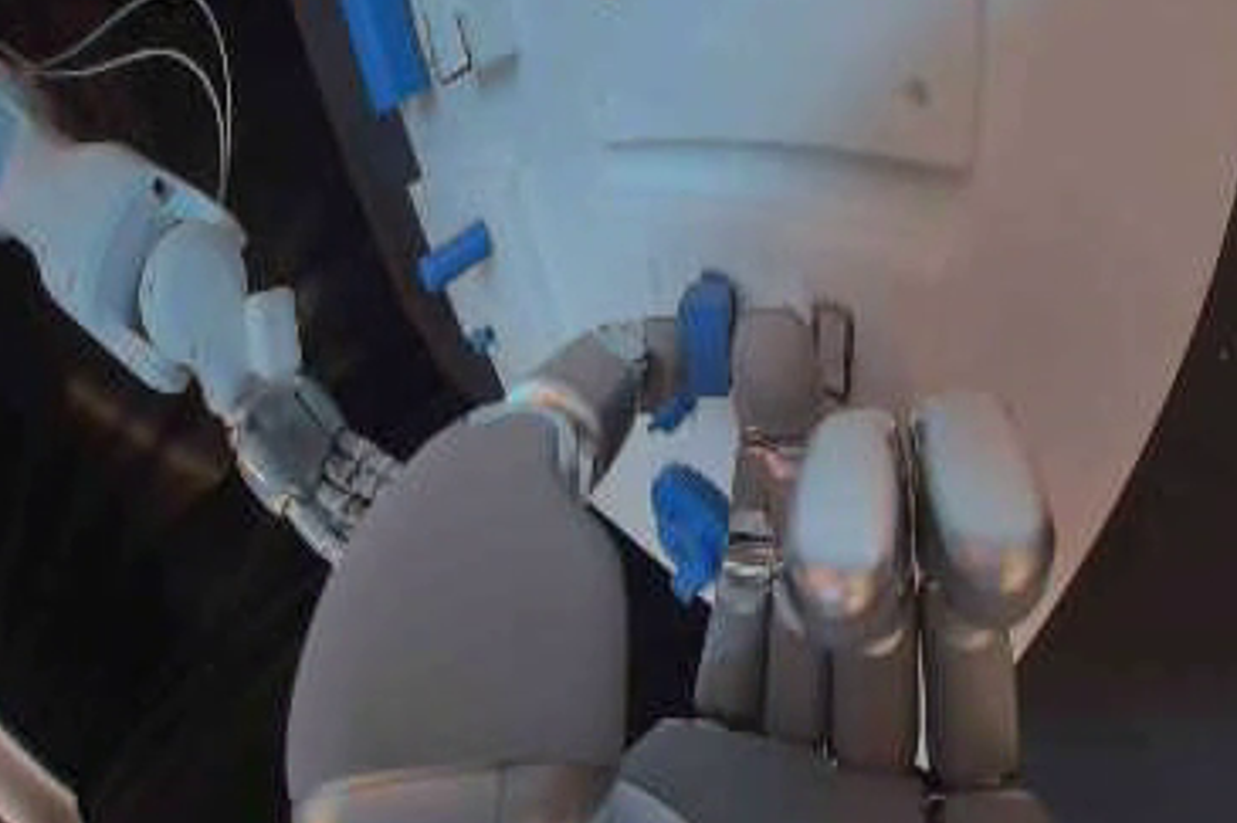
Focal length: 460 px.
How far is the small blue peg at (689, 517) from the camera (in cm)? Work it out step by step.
Real size ≈ 6.5 cm
Edges: (689, 465), (689, 601)
Size in pixels = 601 - 465 = 136 px
Distance = focal length · real size / size in pixels = 460 · 6.5 / 136 = 22.0 cm
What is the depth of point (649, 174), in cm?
13.0
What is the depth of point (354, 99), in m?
0.322
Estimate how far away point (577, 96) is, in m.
0.130
